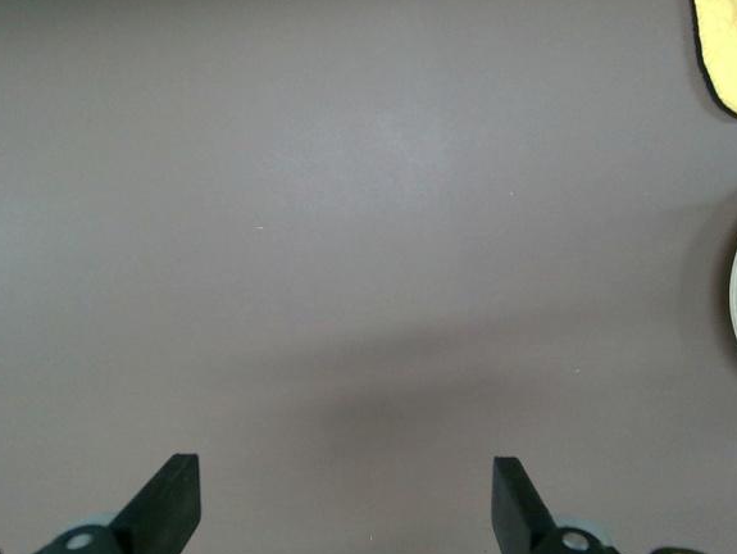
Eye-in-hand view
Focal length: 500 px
Give the depth of the point at <362, 58> relative to the camera.
Answer:
Its depth is about 21 in.
Tell me which of the point at <187, 281> and the point at <145, 520> is more distant from the lens.
Answer:
The point at <187, 281> is further away.
the depth at the point at <558, 464>?
Answer:
Maybe 22 in.
Give the depth of the point at <400, 171> relative to the camera.
Answer:
I'd estimate 21 in.
camera to the point at <346, 18> distance pls
Answer:
About 21 in.
Distance, the point at <110, 337> to the point at <187, 281>?
Answer:
Around 4 in, point to point.
